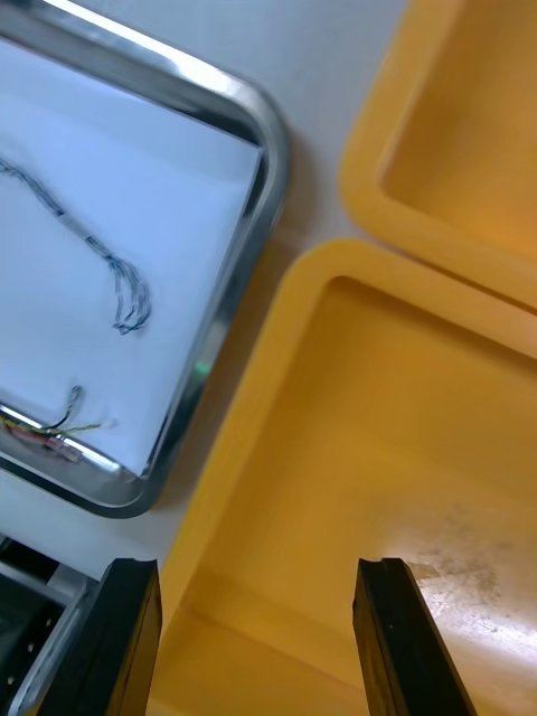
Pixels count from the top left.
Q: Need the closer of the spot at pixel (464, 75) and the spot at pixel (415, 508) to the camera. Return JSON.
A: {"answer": "spot at pixel (464, 75)"}
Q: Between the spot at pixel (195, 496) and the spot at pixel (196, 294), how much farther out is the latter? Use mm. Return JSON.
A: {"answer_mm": 35}
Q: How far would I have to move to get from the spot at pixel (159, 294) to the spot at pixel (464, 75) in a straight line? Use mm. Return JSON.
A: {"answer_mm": 191}
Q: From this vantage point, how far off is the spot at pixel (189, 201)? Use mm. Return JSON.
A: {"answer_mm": 242}
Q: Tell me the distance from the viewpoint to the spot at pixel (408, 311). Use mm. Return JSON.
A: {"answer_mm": 240}
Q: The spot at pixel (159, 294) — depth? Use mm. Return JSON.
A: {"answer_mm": 259}
